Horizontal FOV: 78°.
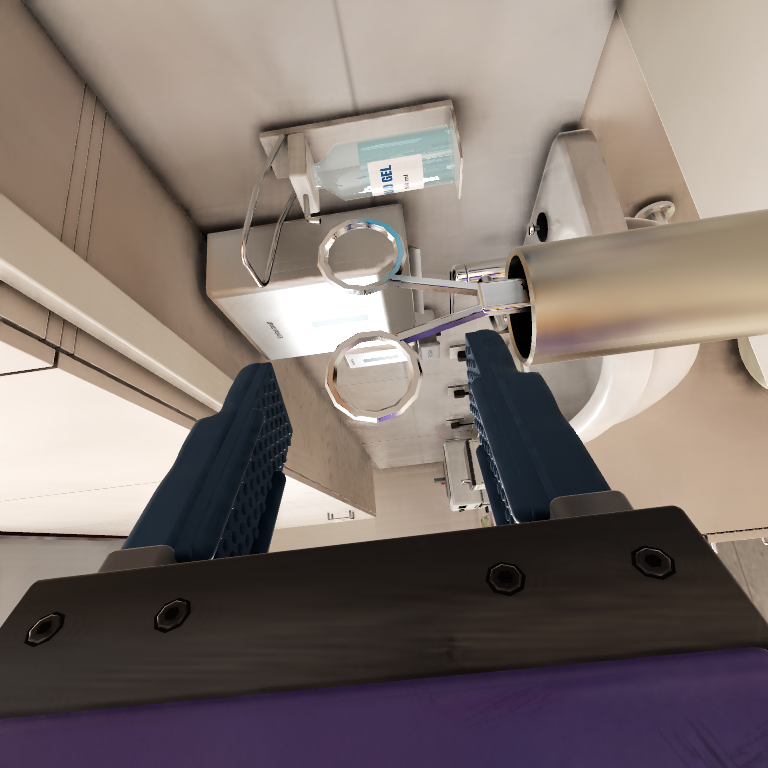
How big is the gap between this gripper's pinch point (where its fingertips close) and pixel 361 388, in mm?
1502

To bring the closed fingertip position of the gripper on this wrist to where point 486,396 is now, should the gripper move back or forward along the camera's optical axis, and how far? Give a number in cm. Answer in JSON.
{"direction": "back", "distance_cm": 4.1}

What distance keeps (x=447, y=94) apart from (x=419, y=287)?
1.846 feet

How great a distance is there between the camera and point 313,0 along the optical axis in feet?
1.619

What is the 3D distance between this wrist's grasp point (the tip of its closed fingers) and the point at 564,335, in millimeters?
69

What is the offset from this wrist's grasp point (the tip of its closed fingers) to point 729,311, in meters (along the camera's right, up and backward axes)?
(0.121, 0.025, -0.006)

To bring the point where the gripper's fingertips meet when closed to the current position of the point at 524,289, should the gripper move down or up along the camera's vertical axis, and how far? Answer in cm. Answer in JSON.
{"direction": "up", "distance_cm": 3.4}

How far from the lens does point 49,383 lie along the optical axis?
48.1cm

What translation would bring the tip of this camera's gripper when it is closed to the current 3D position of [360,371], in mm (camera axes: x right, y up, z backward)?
(-72, 40, -1346)

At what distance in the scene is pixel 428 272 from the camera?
1.002 m

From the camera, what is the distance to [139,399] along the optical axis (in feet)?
1.884

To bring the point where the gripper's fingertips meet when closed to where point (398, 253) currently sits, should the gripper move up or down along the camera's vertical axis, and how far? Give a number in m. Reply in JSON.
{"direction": "up", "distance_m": 0.049}

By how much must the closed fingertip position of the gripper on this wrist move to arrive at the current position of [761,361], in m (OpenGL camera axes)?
(0.309, 0.018, -0.227)

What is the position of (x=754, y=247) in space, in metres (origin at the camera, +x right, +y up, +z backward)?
(0.123, 0.045, -0.155)

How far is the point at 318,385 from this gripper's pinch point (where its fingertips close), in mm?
1444

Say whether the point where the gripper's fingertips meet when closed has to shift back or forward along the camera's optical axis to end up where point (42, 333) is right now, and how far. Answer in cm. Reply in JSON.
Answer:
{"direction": "forward", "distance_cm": 28.1}

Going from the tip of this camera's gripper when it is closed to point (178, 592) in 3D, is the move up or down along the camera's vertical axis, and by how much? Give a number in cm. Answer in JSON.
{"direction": "down", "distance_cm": 2.8}

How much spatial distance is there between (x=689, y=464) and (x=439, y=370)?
2.427 ft

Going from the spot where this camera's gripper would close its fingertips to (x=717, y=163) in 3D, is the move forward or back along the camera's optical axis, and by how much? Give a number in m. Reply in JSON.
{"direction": "forward", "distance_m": 0.248}

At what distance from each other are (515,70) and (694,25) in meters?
0.226
